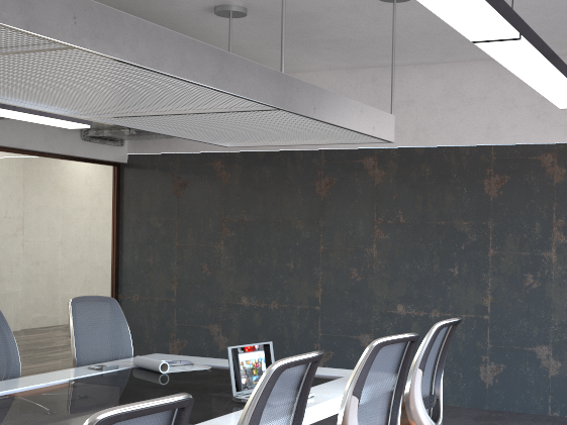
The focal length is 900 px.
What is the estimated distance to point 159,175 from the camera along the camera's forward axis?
1029cm

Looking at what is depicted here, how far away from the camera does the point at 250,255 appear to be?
9701 millimetres

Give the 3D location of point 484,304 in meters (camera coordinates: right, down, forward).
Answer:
(1.93, 0.88, 8.47)

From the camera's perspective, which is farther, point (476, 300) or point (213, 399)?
point (476, 300)

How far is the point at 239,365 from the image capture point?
471 cm

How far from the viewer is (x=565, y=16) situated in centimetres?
683

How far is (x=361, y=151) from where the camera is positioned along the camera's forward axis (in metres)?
9.13

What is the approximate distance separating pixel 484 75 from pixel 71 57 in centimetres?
563

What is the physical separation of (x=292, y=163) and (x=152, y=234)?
1.94 m

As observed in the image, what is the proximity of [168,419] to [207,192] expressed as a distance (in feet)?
24.4

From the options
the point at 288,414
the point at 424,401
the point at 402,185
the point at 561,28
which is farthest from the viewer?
the point at 402,185

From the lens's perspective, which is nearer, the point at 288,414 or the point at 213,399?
the point at 288,414

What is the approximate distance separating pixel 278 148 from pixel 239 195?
682 millimetres

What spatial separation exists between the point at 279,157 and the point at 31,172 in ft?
8.29

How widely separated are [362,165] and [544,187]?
6.12 feet

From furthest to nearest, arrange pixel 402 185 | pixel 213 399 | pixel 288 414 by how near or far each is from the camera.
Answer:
1. pixel 402 185
2. pixel 213 399
3. pixel 288 414

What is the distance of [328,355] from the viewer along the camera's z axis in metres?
9.22

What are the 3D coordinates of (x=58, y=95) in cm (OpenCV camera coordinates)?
(-115, -60, 473)

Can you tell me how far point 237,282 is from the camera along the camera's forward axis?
385 inches

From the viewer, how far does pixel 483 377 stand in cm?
845

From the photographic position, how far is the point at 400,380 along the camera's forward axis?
4380mm

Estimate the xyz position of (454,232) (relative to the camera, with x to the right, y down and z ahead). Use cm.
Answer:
(166, 20, 864)

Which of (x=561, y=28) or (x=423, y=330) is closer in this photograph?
(x=561, y=28)
